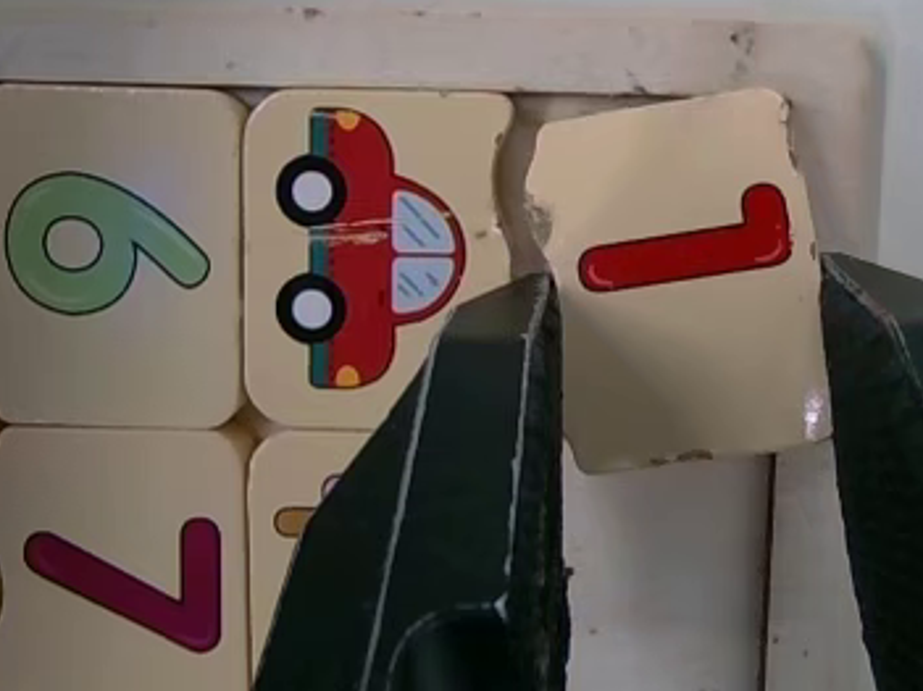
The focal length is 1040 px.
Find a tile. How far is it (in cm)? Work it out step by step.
Location: (103, 187)
Endpoints: (103, 423), (109, 89)
Apparent span = √((109 - 103)² + (423 - 89)²) = 334 px
True span ≈ 3.6 cm
Depth = focal length × true span / apparent span = 1040 × 3.6 / 334 = 11.2 cm
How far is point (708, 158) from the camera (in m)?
0.103
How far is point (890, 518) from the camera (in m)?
0.079
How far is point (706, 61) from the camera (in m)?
0.110
